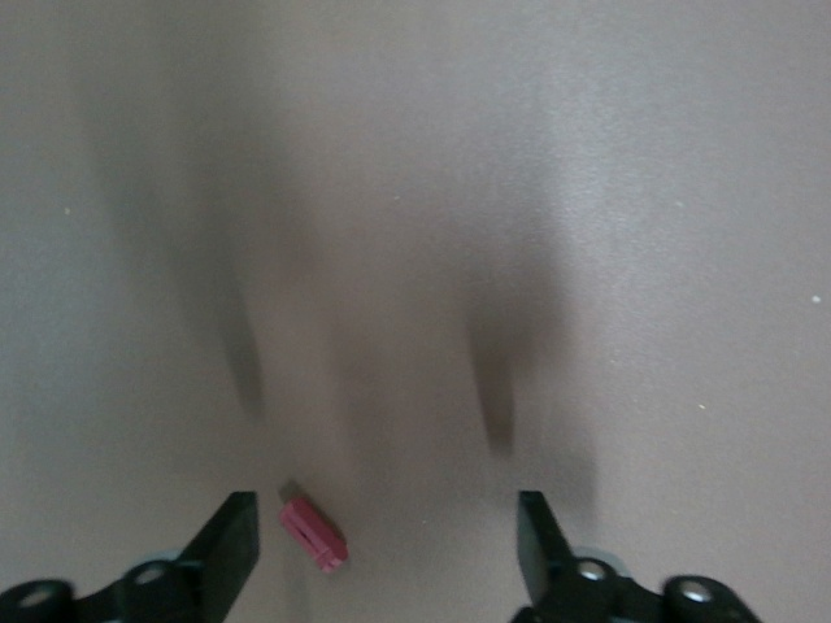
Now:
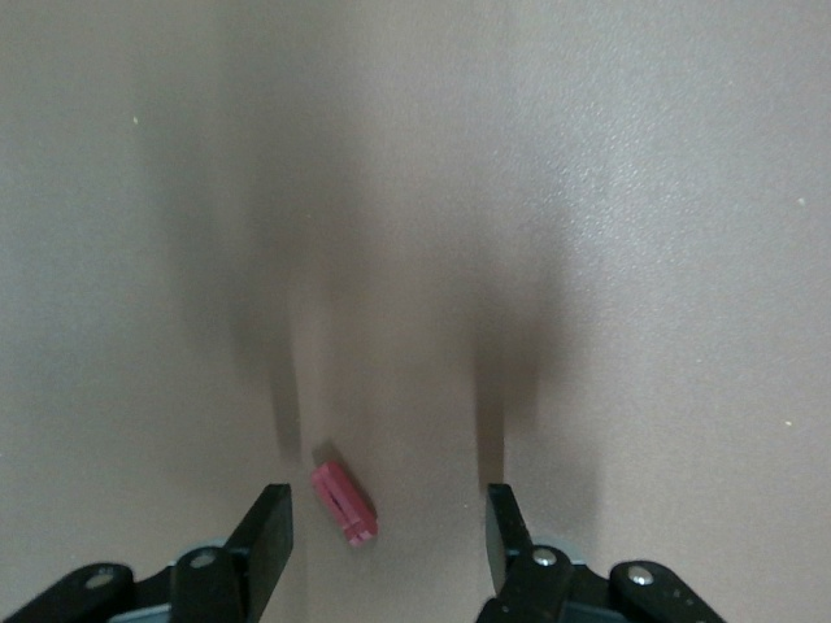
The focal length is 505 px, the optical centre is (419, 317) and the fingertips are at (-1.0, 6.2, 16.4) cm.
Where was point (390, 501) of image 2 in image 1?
[359, 524]
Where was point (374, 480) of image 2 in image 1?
[340, 507]
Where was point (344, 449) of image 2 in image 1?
[308, 484]
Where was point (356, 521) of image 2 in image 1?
[325, 550]
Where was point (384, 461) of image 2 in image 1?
[350, 484]
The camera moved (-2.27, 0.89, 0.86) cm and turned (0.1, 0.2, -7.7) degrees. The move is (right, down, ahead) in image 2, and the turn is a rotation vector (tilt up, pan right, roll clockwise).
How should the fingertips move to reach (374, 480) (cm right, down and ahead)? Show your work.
Match in image 1: (340, 507)
Lens distortion: small
With the camera's turn undone = (340, 507) rotated by (-0.1, -0.2, 7.7) degrees = (313, 496)
Disparity in x = 313 - 374 = -61 px
Pixels from centre = 313 - 419 = -106 px
Depth = (focal length * move right - pixels from centre * move ahead) / disparity = (505 * (-2.27) - (-106) * 0.86) / (-61) = (-1146.35 - (-91.16)) / (-61) = -1055.19 / (-61) = 17.3 cm
Right of the camera = (x - centre x) * depth / focal length = (374 - 419) * 17.3 / 505 = -1.5 cm
Down from the camera = (y - centre y) * depth / focal length = (480 - 317) * 17.3 / 505 = 5.6 cm
Offset = (right, down, depth) - fingertips = (-1.5, 5.6, 17.3) - (-1.0, 6.2, 16.4) = (-0.5, -0.6, 0.9) cm
Would the fingertips close on that exact spot? maybe
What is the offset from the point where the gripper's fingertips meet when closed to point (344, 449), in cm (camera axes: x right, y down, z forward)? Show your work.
Match in image 1: (308, 484)
Lens distortion: small
With the camera's turn undone = (308, 484) rotated by (-0.1, -0.2, 7.7) degrees = (285, 469)
Disparity in x = 285 - 344 = -59 px
Pixels from centre = 285 - 419 = -134 px
Depth = (focal length * move right - pixels from centre * move ahead) / disparity = (505 * (-2.27) - (-134) * 0.86) / (-59) = (-1146.35 - (-115.24)) / (-59) = -1031.11 / (-59) = 17.5 cm
Right of the camera = (x - centre x) * depth / focal length = (344 - 419) * 17.5 / 505 = -2.6 cm
Down from the camera = (y - centre y) * depth / focal length = (449 - 317) * 17.5 / 505 = 4.6 cm
Offset = (right, down, depth) - fingertips = (-2.6, 4.6, 17.5) - (-1.0, 6.2, 16.4) = (-1.6, -1.6, 1.1) cm
Would the fingertips close on that exact spot? maybe
